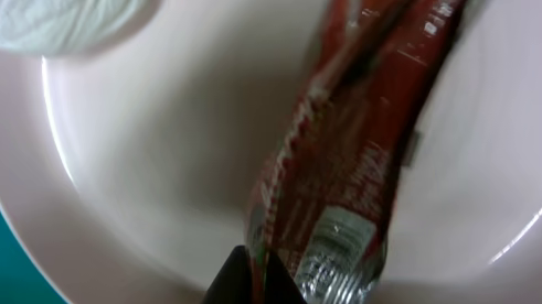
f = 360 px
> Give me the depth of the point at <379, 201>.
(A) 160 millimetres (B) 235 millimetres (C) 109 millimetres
(C)
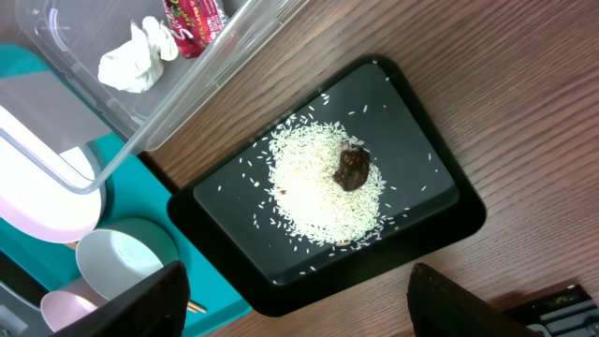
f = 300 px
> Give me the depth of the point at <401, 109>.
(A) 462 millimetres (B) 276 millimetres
(B)
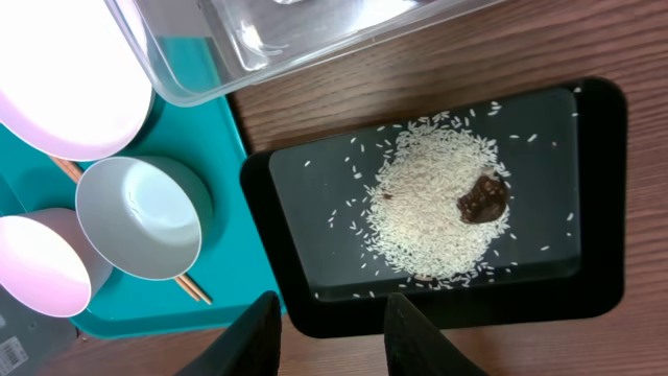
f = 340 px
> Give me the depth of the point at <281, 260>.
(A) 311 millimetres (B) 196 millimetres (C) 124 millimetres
(A)
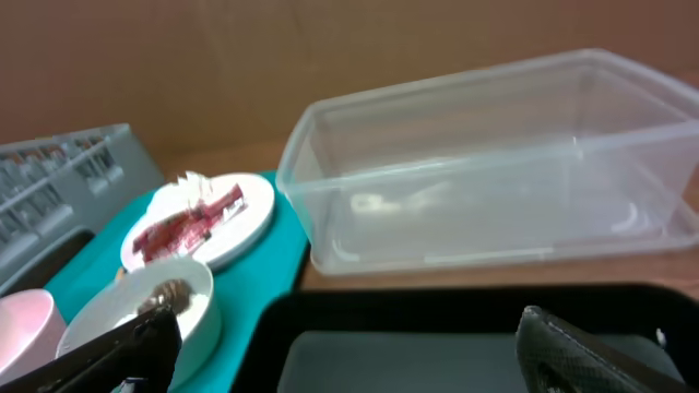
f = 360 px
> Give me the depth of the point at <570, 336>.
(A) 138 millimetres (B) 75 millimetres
(B)
